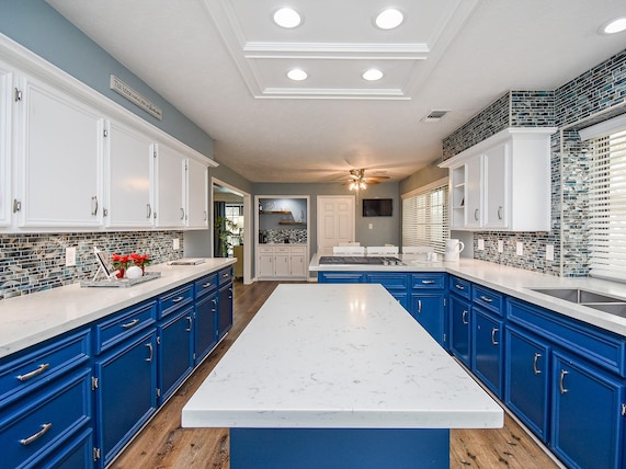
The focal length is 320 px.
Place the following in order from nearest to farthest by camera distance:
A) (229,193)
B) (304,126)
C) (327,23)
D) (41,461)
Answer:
(41,461), (327,23), (304,126), (229,193)

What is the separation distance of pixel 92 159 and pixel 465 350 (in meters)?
3.32

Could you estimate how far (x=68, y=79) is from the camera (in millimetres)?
1721

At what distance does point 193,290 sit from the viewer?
2.80m

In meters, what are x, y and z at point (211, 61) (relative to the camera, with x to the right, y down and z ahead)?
(-0.72, -1.22, 2.26)

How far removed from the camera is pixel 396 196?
803 cm

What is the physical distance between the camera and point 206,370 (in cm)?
302

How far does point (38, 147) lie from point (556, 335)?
9.52ft

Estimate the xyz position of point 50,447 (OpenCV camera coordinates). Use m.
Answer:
(-1.06, 0.87, 1.33)

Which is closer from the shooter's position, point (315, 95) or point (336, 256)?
point (315, 95)

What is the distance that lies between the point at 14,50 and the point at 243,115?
204 centimetres

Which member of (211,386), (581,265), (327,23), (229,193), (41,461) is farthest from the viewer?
(229,193)

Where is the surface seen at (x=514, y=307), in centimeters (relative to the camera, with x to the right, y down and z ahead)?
(138, 50, 211)

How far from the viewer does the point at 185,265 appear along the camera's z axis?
332 cm

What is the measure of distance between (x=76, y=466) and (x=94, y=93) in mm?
1941

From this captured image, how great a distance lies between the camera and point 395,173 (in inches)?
265

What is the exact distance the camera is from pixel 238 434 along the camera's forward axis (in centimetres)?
89

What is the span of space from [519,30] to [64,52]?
267cm

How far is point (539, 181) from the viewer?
2607 mm

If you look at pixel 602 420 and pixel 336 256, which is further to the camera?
pixel 336 256

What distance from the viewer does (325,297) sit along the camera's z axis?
179 centimetres

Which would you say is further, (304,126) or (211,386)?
(304,126)

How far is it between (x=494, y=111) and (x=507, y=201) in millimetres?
893
